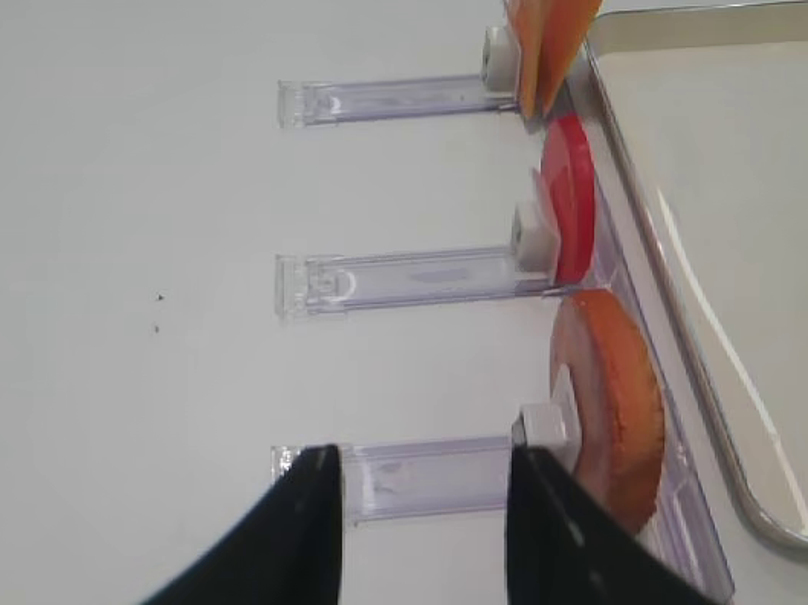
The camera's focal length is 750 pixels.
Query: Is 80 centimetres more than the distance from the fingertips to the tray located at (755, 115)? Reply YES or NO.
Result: YES
